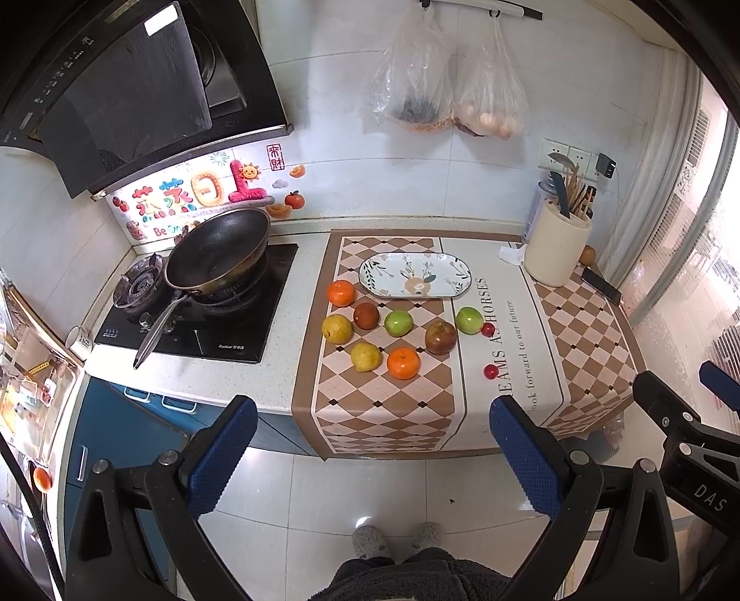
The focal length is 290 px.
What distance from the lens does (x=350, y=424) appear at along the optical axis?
0.521 metres

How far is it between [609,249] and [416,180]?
2.291 ft

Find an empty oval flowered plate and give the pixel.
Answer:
(415,274)

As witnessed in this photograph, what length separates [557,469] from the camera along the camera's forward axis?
0.061 meters

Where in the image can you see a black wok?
(217, 251)

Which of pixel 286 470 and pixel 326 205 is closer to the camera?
pixel 326 205

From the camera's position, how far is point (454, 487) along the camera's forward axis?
1017 millimetres

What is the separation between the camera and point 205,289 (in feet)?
1.784

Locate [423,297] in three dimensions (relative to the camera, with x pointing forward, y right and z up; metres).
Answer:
(0.643, 0.118, 0.037)

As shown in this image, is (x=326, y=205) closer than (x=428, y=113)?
No

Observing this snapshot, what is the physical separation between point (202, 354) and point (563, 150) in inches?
43.13

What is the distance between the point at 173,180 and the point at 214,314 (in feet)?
1.644

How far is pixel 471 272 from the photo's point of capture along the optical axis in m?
0.716

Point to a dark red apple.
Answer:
[440, 337]

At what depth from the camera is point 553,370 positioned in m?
0.521

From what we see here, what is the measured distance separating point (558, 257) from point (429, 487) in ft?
3.305

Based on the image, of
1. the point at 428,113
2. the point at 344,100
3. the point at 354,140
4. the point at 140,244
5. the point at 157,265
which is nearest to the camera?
the point at 428,113

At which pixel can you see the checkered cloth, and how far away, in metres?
(384, 416), 0.496 metres

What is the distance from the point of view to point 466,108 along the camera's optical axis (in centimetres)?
48.6

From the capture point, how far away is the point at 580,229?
0.525m

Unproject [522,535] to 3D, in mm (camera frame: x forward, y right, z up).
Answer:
(824, 657, -970)

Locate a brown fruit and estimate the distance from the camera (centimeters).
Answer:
[366, 316], 58.5 centimeters
